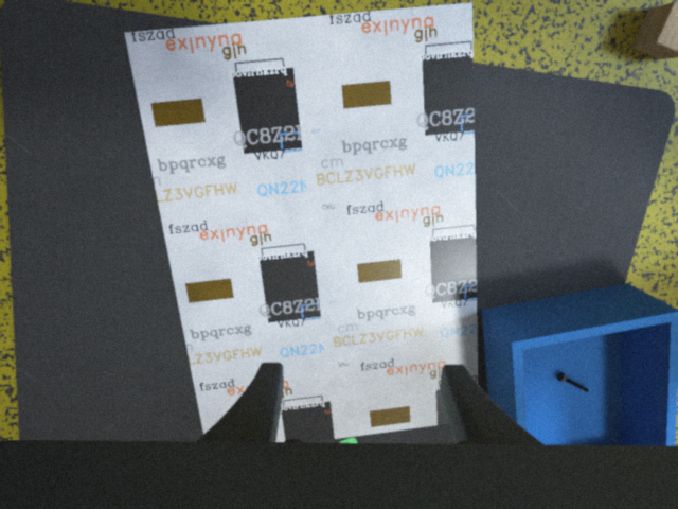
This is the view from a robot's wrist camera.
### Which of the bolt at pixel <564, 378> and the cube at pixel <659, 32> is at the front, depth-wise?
the cube

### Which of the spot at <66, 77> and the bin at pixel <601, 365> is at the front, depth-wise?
the spot at <66, 77>

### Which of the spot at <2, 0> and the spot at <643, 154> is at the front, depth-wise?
the spot at <2, 0>

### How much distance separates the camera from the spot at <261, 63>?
approx. 30.7 cm

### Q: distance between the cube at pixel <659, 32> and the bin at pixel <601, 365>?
approx. 23.4 cm

